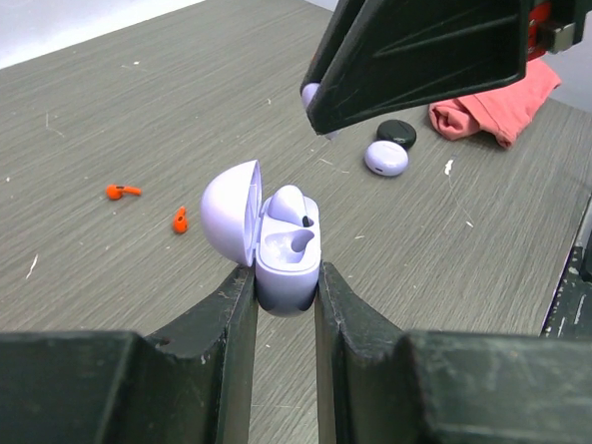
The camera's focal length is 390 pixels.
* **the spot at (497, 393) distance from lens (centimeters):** 3.1
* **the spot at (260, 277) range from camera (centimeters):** 11.8
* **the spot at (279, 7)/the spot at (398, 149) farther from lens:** spot at (279, 7)
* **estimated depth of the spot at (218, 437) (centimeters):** 7.2
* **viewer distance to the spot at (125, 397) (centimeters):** 3.6
